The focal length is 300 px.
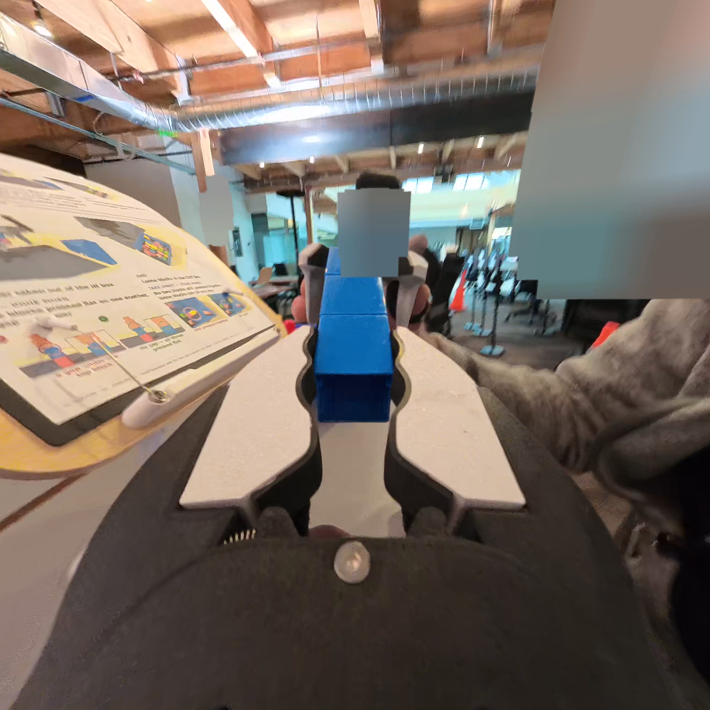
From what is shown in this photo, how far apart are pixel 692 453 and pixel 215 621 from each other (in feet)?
1.330

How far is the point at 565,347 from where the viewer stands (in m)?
3.322

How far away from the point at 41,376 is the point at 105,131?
6171mm

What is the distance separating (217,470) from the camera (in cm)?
6.7

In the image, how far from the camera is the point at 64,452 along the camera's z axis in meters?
0.167

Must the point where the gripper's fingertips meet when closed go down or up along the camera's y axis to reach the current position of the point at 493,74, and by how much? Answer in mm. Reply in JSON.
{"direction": "up", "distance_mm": 2803}

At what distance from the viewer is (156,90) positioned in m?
3.708

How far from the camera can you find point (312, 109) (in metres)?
3.418

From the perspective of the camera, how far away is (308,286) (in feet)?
0.687

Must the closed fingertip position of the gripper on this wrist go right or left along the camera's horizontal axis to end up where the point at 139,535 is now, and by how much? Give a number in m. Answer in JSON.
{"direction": "left", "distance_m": 0.040}

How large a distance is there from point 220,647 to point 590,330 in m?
2.885

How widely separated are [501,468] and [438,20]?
4.807 m

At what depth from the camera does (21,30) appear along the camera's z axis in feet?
7.771

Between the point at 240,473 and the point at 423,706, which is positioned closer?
the point at 423,706

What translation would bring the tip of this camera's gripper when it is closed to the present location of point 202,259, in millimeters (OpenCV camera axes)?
(-208, -121, 263)

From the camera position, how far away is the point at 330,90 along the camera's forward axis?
10.728 feet

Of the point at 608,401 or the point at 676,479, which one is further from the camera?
the point at 608,401

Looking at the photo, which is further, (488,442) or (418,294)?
(418,294)

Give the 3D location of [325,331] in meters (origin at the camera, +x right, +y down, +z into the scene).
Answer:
(-0.012, -0.010, 0.123)

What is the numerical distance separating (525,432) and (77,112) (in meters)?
6.582

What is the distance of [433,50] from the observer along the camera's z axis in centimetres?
329.5

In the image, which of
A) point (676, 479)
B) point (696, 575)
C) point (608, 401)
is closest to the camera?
point (696, 575)

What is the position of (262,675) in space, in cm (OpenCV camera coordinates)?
(-1.2, 4.1, 3.8)

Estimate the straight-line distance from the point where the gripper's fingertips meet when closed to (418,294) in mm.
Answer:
114

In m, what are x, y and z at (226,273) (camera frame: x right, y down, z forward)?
(-0.186, -0.118, 0.430)

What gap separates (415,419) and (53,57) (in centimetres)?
445.5

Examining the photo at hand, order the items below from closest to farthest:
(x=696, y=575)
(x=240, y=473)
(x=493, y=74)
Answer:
(x=240, y=473) → (x=696, y=575) → (x=493, y=74)
